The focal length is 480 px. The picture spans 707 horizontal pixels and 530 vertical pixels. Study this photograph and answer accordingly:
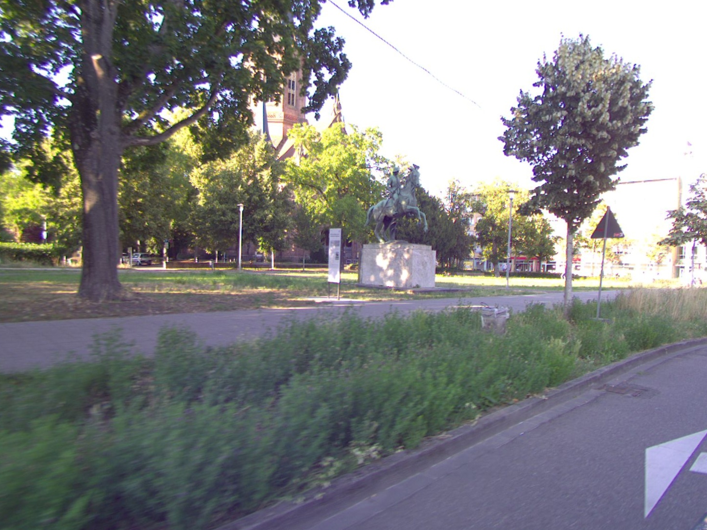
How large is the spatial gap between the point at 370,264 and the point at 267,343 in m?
14.0

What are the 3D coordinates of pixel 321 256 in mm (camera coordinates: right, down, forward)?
(-4723, -1188, 70495)

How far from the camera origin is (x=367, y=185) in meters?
54.9

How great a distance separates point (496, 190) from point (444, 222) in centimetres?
1559

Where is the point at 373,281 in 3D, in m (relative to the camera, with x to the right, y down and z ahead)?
(0.83, 0.67, 20.69)

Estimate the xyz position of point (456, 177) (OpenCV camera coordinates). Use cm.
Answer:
(1542, -1273, 7337)

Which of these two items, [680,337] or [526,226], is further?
[526,226]

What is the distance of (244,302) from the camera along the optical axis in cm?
1175

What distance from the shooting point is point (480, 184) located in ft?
255

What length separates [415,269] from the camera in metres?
19.3

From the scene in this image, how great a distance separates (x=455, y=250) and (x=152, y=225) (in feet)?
159

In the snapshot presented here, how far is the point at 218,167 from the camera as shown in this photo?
4281 centimetres

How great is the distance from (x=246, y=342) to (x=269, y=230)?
122 ft

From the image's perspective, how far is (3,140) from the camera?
1517 cm

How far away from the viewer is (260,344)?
22.7 feet

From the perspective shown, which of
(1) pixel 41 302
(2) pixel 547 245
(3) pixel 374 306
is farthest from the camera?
(2) pixel 547 245

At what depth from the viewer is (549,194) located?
36.9 feet

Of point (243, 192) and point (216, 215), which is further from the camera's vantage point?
point (243, 192)

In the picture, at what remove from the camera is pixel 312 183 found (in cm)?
5265

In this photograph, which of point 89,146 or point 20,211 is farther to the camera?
point 20,211

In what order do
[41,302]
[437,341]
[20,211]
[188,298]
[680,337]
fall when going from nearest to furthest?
[437,341] → [41,302] → [680,337] → [188,298] → [20,211]

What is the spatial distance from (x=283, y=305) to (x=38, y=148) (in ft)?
34.3

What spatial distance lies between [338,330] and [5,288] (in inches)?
470
